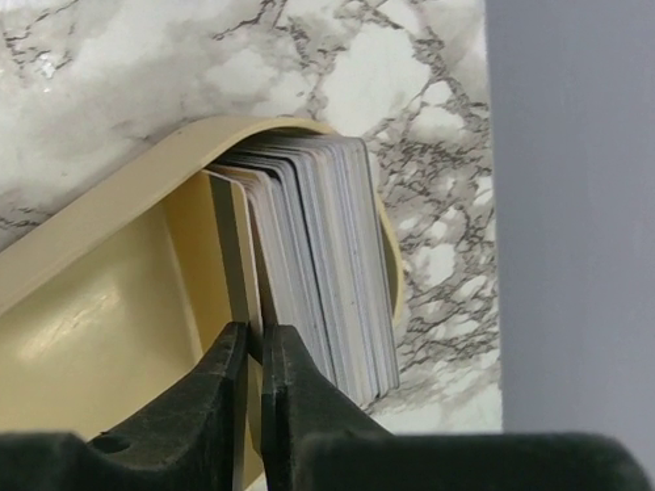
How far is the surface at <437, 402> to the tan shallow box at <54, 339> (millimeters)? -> 209 mm
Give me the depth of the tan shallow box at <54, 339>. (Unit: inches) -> 6.7 in
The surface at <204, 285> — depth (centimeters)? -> 17.7 cm
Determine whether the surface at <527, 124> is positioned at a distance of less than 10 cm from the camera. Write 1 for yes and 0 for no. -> 0
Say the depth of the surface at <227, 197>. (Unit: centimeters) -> 14.3 cm
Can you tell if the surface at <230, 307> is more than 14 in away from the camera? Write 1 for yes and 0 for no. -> 0
